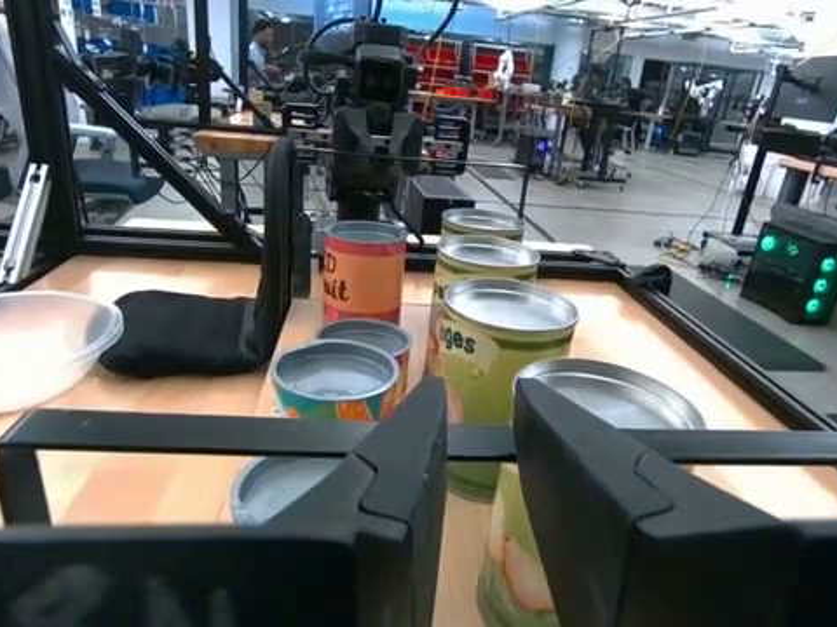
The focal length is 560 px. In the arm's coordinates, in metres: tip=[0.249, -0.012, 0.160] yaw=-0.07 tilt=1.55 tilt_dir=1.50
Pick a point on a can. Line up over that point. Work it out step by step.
Can: pixel (363, 244)
Where the gripper would land: below the image
Gap right in the image: about -0.057 m
Gap up in the image: about 0.301 m
Image right, in the arm's axes = (cos(yaw), sin(yaw)) = (cos(-0.07), sin(-0.07)) = (0.998, -0.070)
Image up, in the arm's axes = (-sin(yaw), cos(yaw)) = (0.070, 0.998)
Move = gap right * image right + gap up * image up = -0.057 * (0.998, -0.070) + 0.301 * (0.070, 0.998) = (-0.036, 0.304) m
Goal = tip + move = (0.249, -0.012) + (-0.036, 0.304) = (0.213, 0.292) m
Length of the move = sqrt((-0.036)^2 + 0.304^2) = 0.306 m
Lined up to begin with (within 0.02 m)? 0.306 >= 0.02, so no
